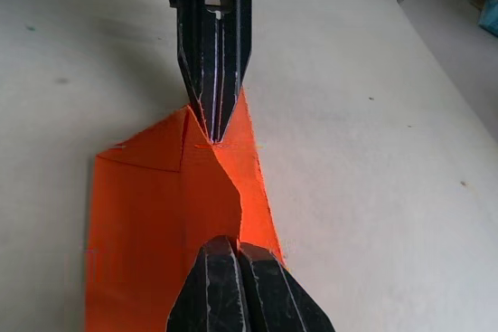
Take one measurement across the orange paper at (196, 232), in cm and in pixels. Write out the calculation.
Actual size ≈ 7.6 cm
Opposite edges: (88, 258), (270, 216)
Apparent size = sqrt((270 - 88)^2 + (258 - 216)^2) = 187 px
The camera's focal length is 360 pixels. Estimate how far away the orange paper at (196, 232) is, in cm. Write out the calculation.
Depth = focal length * actual size / apparent size = 360 * 7.6 / 187 = 14.6 cm
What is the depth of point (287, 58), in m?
0.23
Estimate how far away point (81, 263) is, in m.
0.12
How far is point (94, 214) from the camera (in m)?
0.13
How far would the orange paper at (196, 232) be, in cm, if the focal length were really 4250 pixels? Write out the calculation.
Depth = focal length * actual size / apparent size = 4250 * 7.6 / 187 = 172.7 cm
